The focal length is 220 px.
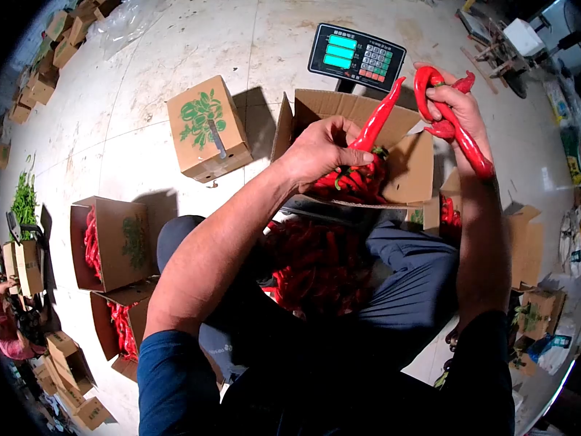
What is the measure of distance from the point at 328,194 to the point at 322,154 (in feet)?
1.026

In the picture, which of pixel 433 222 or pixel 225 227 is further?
pixel 433 222

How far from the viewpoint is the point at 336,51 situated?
1.461ft

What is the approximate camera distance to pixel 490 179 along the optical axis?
0.194 meters

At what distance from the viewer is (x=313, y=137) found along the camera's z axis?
0.869ft

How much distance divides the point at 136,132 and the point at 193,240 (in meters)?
0.878

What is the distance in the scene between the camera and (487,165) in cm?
19.0

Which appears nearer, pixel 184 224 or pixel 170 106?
pixel 184 224

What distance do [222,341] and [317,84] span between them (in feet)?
2.951

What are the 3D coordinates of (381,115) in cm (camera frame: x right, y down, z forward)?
(12.0, -13.9, 25.8)

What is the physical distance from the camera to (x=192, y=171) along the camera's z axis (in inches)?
24.35

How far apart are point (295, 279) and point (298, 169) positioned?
19.07 inches

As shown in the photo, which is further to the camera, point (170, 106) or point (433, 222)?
point (170, 106)

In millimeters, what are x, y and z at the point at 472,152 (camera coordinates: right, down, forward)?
(224, -83, 201)

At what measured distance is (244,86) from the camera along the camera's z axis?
77.6 cm

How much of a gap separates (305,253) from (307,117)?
40.2cm

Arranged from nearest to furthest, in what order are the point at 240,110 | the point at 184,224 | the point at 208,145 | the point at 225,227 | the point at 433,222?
the point at 225,227
the point at 184,224
the point at 433,222
the point at 208,145
the point at 240,110

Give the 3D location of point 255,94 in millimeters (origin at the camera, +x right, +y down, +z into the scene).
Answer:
(-147, -489, 781)

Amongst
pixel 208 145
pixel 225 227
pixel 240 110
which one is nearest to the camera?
pixel 225 227

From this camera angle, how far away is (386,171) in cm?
57.0

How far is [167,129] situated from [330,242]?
0.814 meters

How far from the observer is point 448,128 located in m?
0.216

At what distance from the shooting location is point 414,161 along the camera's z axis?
0.448 m
